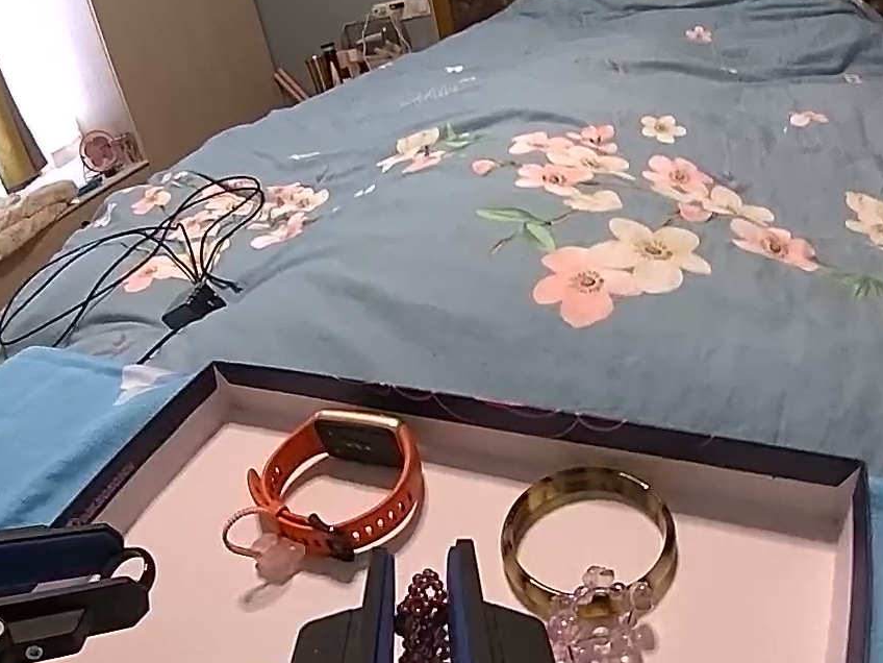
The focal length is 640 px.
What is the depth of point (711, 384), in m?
0.37
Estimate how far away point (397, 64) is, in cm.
145.3
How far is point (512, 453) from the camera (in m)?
0.25
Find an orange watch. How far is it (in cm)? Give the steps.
Position in the image: (362, 437)
Opposite edges: (258, 559), (406, 426)
Apparent span = √((406 − 258)² + (559 − 426)²) = 199 px
True span ≈ 7.9 cm
Depth = focal length × true span ÷ apparent span = 640 × 7.9 ÷ 199 = 25.4 cm
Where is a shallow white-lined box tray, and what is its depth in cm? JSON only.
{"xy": [762, 621], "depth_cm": 17.9}
